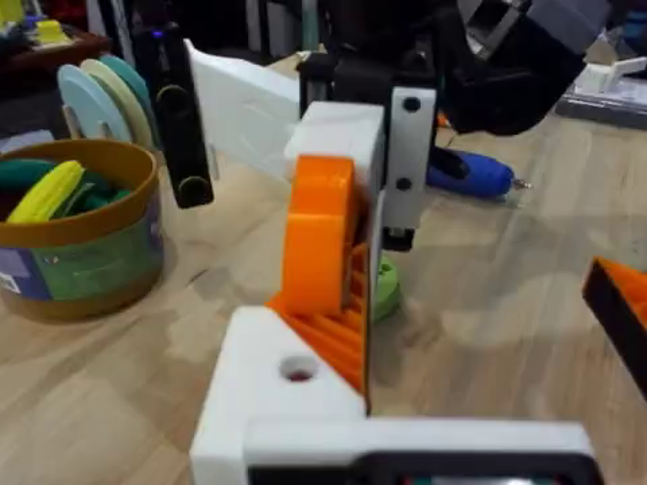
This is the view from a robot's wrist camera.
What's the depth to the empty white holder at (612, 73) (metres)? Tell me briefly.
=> Depth: 0.748 m.
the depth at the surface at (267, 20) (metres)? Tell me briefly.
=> About 2.777 m from the camera.
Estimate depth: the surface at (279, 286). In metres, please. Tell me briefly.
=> Estimated at 0.436 m.
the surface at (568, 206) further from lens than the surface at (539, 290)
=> yes
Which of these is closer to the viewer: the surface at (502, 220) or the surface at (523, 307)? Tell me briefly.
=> The surface at (523, 307), it seems.
